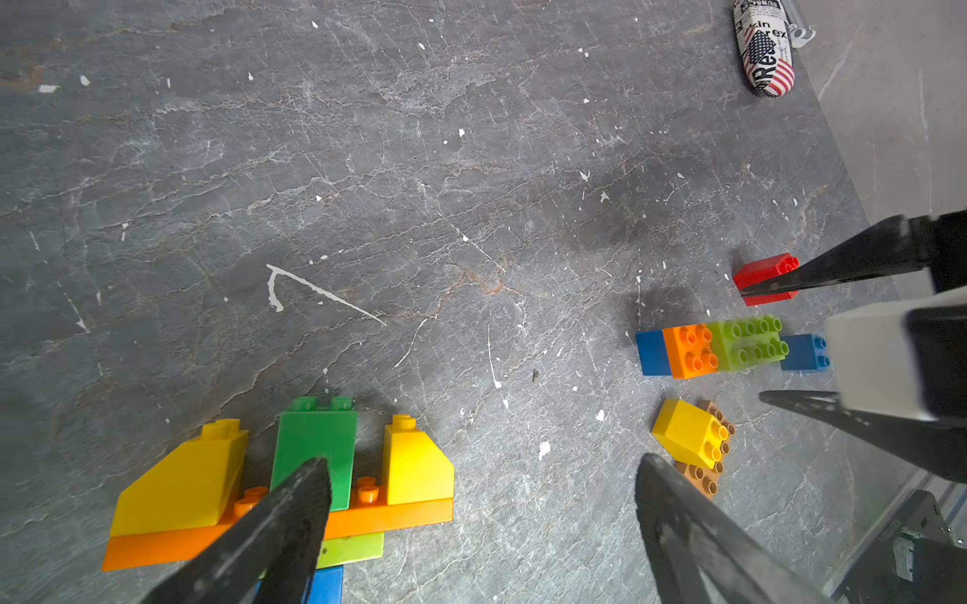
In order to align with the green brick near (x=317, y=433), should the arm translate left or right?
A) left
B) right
A)
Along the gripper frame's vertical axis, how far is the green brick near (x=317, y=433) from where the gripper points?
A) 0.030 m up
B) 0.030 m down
B)
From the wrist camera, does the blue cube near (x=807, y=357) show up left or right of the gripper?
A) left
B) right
B)
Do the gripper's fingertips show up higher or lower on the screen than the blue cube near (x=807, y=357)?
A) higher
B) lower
B)
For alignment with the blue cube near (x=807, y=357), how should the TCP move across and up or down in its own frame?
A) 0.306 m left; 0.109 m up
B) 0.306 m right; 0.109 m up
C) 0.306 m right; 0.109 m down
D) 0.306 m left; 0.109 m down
C)
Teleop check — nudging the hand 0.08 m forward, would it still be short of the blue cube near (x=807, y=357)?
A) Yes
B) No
A)
